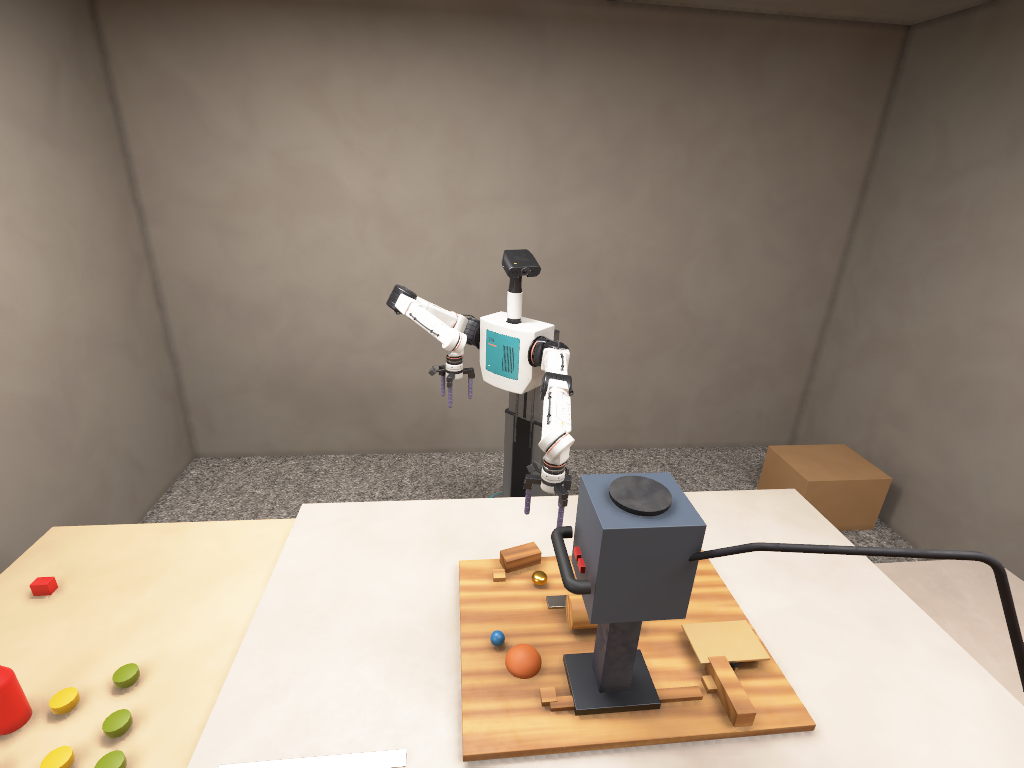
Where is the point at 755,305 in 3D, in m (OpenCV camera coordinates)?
(1.756, -0.566, 3.721)

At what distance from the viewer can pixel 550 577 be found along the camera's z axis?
171.5 cm

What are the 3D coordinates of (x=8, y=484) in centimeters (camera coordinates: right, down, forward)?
(-209.9, 41.9, 215.1)

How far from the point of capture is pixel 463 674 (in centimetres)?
137.7

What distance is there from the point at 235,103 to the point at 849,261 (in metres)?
4.04

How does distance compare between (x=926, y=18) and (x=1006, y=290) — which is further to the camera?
(x=926, y=18)

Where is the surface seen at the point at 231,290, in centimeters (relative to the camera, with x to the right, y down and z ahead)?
(-178.9, -59.6, 329.1)

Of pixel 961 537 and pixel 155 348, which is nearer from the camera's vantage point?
pixel 961 537

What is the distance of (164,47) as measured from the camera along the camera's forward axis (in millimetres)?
2766

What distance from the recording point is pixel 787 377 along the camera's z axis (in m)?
3.98

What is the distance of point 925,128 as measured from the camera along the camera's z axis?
118.94 inches

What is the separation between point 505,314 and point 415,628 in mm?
1375

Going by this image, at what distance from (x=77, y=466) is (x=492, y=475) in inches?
90.74

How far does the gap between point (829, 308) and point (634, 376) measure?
1508 millimetres

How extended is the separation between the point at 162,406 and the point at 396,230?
1871 millimetres

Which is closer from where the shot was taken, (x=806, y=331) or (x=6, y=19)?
(x=6, y=19)

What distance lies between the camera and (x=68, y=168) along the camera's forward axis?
249.8cm

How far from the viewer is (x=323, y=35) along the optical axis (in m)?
2.82

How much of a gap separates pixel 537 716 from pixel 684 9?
3.53 metres

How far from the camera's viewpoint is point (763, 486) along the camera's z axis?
3488 millimetres

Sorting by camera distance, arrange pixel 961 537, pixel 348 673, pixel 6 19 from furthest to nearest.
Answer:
pixel 961 537 → pixel 6 19 → pixel 348 673

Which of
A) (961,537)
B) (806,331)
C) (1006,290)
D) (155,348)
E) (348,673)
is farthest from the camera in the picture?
(806,331)

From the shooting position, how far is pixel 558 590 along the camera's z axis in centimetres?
166.4
